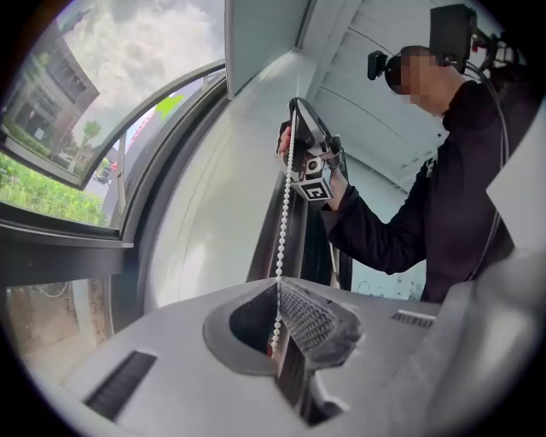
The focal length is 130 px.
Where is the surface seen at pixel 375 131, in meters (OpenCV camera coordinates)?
(1.326, -1.133, 1.226)

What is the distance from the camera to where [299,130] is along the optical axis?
0.675ft

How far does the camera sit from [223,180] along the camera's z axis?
0.300 meters

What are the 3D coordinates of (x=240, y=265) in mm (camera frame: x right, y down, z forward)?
(-76, 108, 272)

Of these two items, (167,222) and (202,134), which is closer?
(167,222)

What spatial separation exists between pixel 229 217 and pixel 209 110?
1.098 ft

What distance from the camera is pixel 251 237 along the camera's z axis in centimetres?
28.6

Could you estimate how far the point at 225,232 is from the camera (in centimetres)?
28.0

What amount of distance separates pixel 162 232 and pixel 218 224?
149 mm

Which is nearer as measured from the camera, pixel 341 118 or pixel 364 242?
pixel 364 242

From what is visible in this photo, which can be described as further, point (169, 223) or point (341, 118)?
point (341, 118)

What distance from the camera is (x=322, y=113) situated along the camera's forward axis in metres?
1.304

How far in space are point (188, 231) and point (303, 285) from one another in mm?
284

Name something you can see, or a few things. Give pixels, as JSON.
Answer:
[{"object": "bead chain", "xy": [284, 212]}]

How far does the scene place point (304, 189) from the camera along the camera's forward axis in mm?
244

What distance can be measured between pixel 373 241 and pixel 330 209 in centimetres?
13.2

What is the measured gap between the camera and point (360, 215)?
0.855 feet

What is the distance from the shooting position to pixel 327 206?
0.287 meters
